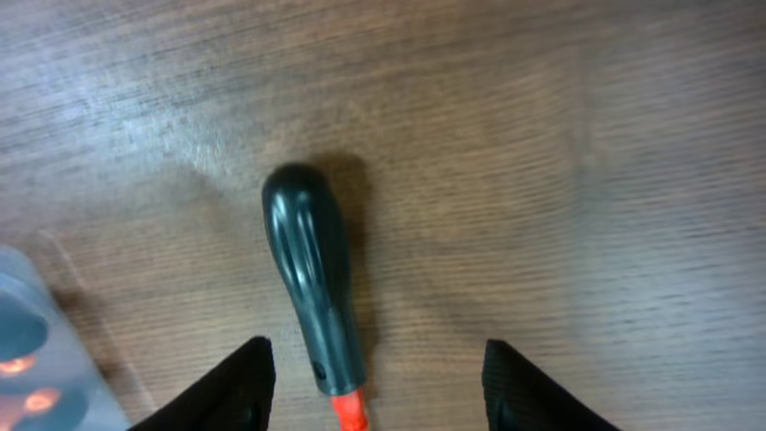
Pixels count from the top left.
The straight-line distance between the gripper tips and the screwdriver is 4.3 cm.
